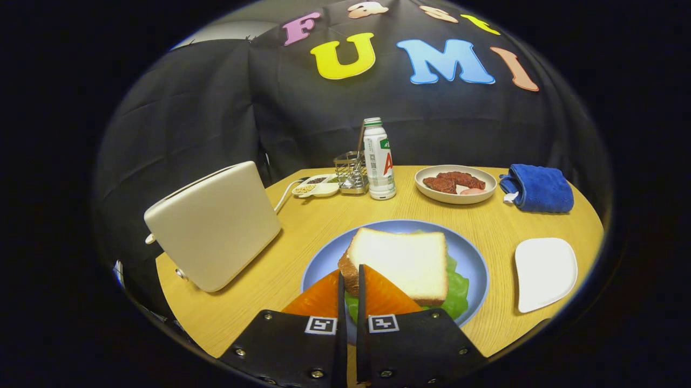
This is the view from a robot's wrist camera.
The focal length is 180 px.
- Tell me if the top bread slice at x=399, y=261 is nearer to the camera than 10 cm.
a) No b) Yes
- a
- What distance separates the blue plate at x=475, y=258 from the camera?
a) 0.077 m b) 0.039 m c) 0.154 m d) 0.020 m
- c
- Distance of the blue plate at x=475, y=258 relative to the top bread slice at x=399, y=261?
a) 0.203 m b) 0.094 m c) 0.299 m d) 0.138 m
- b
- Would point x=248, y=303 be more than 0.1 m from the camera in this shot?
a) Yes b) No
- a
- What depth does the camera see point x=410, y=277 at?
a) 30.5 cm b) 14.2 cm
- b
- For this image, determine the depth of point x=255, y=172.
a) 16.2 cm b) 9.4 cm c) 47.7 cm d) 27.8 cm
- d
